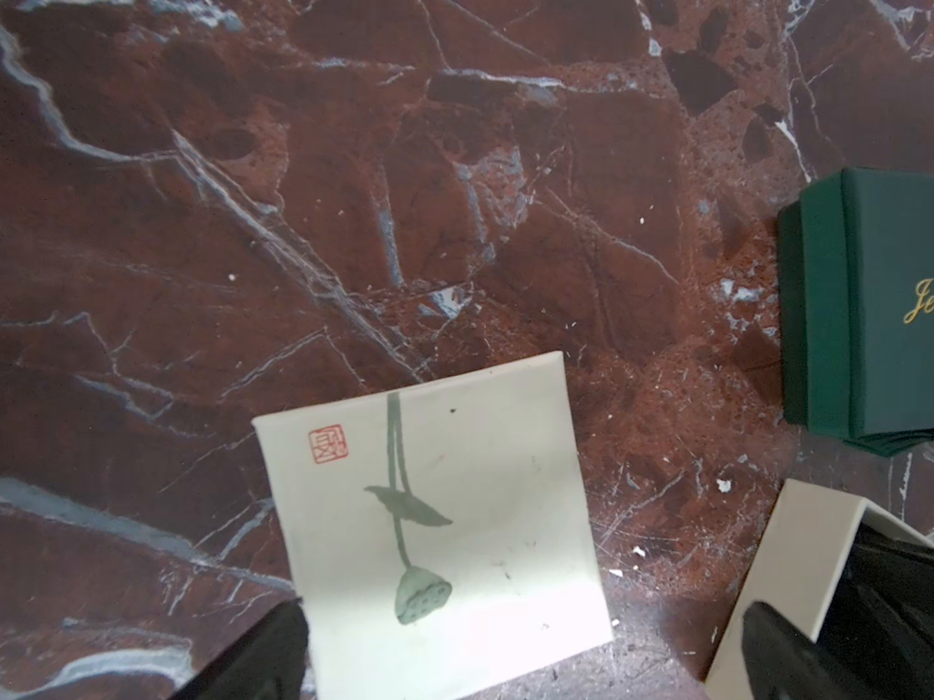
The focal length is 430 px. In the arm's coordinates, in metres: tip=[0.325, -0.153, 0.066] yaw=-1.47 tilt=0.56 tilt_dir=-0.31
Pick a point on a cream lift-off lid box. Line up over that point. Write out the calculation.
Cream lift-off lid box: at (425, 482)
Going straight down, the gripper lands at: (500, 570)
Offset right in the picture ≈ -0.022 m
Offset up in the picture ≈ 0.024 m
Picture right, in the arm's axes = (cos(yaw), sin(yaw)) = (cos(-1.47), sin(-1.47)) = (0.101, -0.995)
Picture up, in the arm's axes = (-sin(yaw), cos(yaw)) = (0.995, 0.101)
Move = offset right * picture right + offset up * picture up = -0.022 * (0.101, -0.995) + 0.024 * (0.995, 0.101) = (0.022, 0.024) m
New position = tip + move = (0.325, -0.153) + (0.022, 0.024) = (0.347, -0.129) m
Length of the move = sqrt(0.022^2 + 0.024^2) = 0.033 m
Lined up before moving (within 0.02 m)? 0.033 >= 0.02, so no
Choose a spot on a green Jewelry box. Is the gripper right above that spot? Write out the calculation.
Green Jewelry box: at (905, 252)
Going straight down, the gripper lands at: (500, 570)
Offset right in the picture ≈ 0.136 m
Offset up in the picture ≈ 0.093 m
Picture right, in the arm's axes = (cos(yaw), sin(yaw)) = (cos(-1.47), sin(-1.47)) = (0.101, -0.995)
Picture up, in the arm's axes = (-sin(yaw), cos(yaw)) = (0.995, 0.101)
Move = offset right * picture right + offset up * picture up = 0.136 * (0.101, -0.995) + 0.093 * (0.995, 0.101) = (0.106, -0.126) m
New position = tip + move = (0.325, -0.153) + (0.106, -0.126) = (0.431, -0.279) m
Length of the move = sqrt(0.106^2 + (-0.126)^2) = 0.165 m
Lined up (within 0.02 m)? 0.165 >= 0.02, so no
